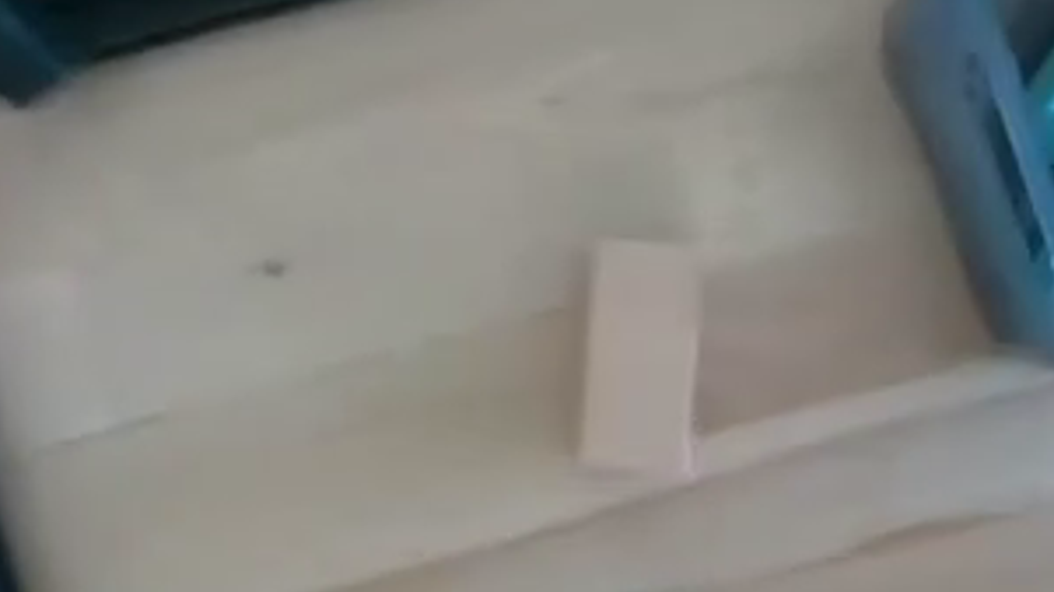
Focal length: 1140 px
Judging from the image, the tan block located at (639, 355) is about 68 millimeters long.
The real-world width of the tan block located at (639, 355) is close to 34 millimeters.
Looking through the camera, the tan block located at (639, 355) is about 334 millimeters away.
